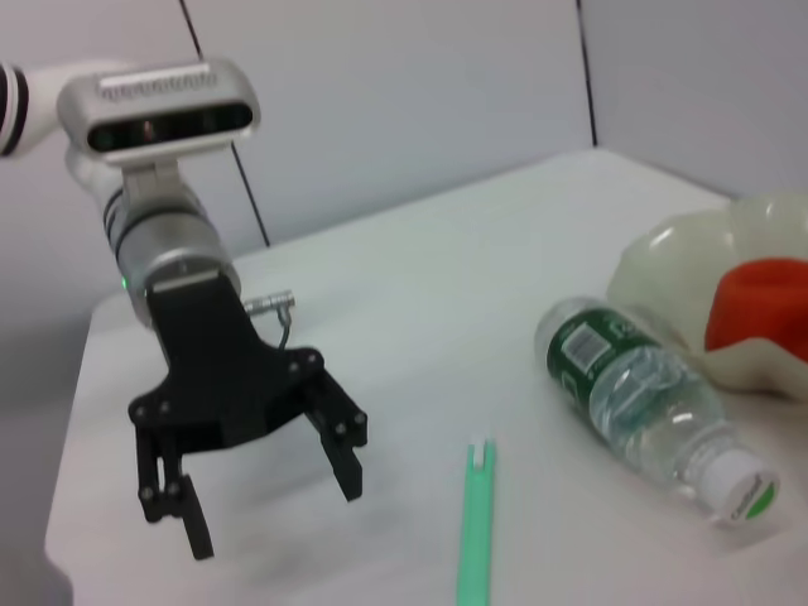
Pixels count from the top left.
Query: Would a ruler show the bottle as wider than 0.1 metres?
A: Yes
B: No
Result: B
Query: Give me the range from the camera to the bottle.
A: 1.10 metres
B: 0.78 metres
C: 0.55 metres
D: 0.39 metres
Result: D
